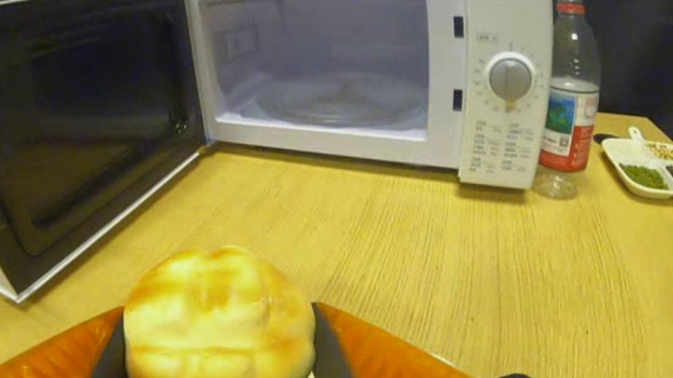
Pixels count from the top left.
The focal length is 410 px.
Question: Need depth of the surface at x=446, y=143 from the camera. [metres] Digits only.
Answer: 0.413

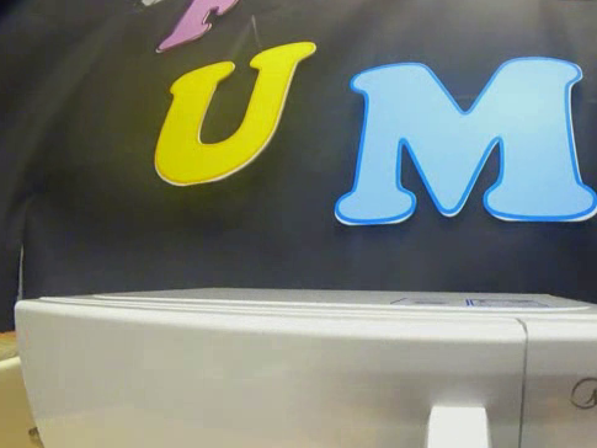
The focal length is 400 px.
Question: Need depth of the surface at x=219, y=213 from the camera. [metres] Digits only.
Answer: 0.630

